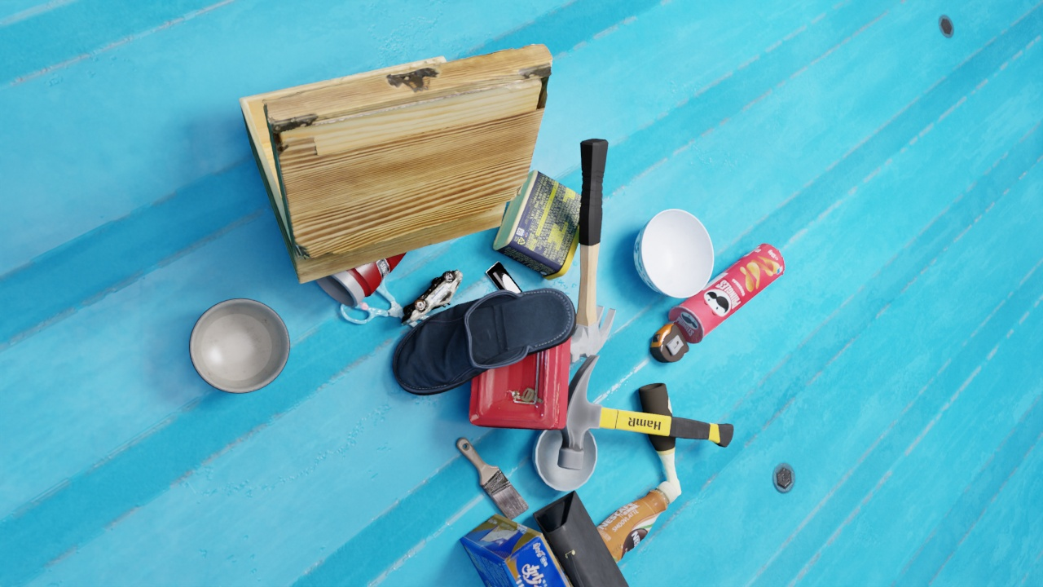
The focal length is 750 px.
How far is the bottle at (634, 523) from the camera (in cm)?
116.2
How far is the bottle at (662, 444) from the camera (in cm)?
121.0
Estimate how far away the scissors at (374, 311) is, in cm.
105.3
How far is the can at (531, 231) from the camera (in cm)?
113.5
